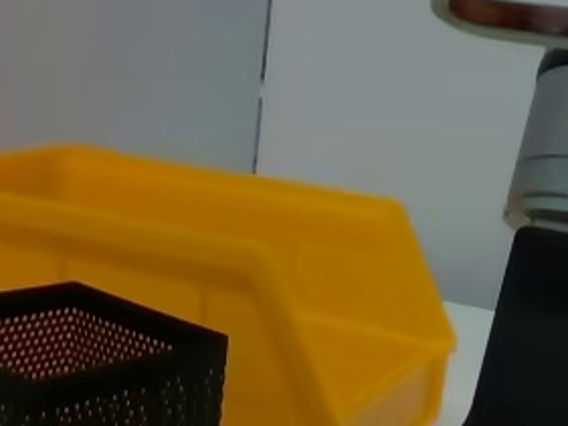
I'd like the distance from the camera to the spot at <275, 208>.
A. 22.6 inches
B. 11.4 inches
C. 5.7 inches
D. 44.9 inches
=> A.
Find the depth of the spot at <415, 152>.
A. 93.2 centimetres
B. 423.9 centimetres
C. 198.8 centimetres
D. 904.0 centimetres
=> A.
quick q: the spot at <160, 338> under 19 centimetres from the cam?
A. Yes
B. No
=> B.
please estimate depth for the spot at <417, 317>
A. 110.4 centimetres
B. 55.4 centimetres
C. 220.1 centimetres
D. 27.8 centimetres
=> B.
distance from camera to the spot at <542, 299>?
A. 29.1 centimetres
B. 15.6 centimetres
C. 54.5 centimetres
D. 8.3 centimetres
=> A.
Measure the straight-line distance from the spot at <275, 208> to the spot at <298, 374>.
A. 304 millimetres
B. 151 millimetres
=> B.
